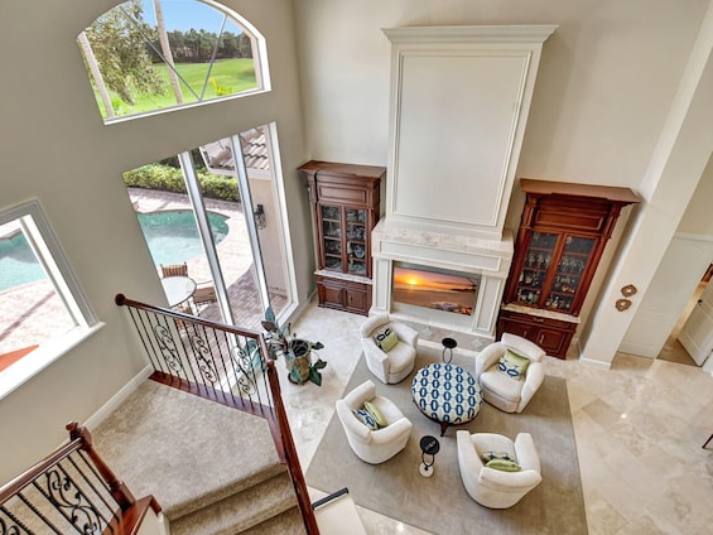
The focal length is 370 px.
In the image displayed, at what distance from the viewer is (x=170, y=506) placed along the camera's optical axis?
9.23ft

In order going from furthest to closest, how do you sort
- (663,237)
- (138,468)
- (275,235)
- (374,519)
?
(275,235), (663,237), (374,519), (138,468)

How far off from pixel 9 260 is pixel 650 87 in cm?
617

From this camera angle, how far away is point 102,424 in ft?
10.8

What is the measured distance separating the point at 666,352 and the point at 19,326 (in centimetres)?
781

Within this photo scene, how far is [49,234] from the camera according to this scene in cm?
263

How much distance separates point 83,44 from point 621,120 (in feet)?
17.6

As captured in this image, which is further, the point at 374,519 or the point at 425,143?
the point at 425,143

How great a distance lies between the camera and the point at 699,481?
3.93 metres

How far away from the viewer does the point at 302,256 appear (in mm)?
6137

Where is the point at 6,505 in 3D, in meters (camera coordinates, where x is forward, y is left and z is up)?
(2.73, 2.55, -1.74)

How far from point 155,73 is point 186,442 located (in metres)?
3.29

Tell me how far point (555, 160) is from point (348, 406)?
4.00 metres

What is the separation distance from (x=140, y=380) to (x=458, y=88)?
4.62m

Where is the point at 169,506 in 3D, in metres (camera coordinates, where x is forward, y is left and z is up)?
(2.81, 1.41, -1.81)

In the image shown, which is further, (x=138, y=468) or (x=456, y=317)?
(x=456, y=317)

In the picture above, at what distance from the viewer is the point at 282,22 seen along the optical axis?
15.5 ft

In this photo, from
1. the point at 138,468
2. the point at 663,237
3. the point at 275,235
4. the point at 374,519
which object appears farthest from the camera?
the point at 275,235

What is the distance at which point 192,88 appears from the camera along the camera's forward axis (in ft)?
12.2

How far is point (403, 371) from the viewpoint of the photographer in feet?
16.5

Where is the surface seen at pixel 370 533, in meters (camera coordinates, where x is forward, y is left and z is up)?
(3.57, -0.13, -2.56)

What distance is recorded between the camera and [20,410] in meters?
2.65

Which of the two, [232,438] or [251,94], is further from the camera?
[251,94]
